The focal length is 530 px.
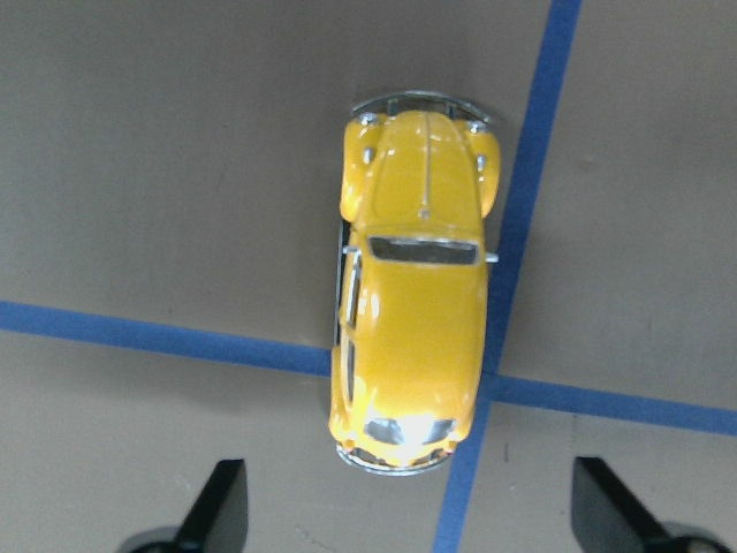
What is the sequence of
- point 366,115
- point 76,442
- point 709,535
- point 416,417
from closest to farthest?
1. point 416,417
2. point 366,115
3. point 76,442
4. point 709,535

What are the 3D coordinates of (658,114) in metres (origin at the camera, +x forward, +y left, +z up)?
(0.183, -0.098, 0.056)

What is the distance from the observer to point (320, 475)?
0.647 ft

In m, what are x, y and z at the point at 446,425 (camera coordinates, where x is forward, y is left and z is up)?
(0.141, -0.019, -0.040)

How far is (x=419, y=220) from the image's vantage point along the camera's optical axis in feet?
0.46

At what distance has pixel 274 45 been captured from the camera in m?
0.17

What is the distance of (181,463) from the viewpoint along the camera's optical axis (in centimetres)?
19.2

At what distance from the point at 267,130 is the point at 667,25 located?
0.14m

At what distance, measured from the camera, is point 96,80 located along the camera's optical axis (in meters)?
0.17

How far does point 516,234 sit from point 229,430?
12.4 centimetres

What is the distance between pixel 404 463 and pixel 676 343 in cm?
11.9

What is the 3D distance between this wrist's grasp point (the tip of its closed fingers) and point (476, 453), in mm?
49

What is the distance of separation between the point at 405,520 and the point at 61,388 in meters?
0.13

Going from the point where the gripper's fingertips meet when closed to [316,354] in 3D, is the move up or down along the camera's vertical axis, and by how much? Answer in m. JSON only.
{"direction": "up", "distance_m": 0.031}

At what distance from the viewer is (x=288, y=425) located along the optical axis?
193 millimetres

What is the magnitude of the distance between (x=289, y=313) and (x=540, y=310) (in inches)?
3.54

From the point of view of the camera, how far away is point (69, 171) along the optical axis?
0.17m

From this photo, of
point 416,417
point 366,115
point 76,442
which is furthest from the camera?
point 76,442

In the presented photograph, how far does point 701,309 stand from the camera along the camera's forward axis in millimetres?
198

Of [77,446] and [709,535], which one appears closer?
[77,446]

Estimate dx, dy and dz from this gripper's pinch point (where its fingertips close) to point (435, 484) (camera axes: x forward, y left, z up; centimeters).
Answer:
(4.1, -1.2, -2.0)

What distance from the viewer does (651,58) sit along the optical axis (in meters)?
0.18

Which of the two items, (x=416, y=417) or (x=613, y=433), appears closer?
(x=416, y=417)

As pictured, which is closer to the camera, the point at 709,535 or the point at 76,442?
the point at 76,442

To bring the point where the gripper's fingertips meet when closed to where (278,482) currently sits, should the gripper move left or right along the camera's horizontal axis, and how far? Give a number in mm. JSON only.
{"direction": "left", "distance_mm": 47}

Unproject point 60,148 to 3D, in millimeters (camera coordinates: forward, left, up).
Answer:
(170, 100, 41)

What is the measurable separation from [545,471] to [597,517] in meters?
0.08
